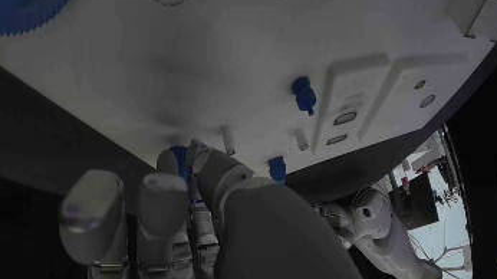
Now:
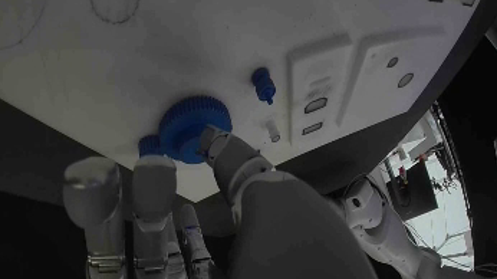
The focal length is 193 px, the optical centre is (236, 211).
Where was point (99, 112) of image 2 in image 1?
[127, 103]
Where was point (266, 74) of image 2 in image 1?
[307, 83]
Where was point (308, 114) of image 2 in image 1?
[336, 125]
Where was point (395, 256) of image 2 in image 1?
[400, 268]
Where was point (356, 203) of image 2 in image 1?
[367, 213]
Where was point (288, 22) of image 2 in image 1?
[337, 36]
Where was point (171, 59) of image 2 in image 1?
[217, 55]
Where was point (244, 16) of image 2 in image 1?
[300, 23]
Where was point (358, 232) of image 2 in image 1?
[366, 242]
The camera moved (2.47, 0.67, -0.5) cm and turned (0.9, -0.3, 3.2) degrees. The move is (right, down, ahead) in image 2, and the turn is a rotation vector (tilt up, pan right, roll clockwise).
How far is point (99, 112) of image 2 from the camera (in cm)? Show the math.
In image 1: (127, 103)
Lens distortion: too large to triangulate
Depth by eye ≈ 10.3 cm
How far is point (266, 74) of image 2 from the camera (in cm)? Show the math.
In image 1: (307, 83)
Lens distortion: too large to triangulate
Depth by eye ≈ 12.3 cm
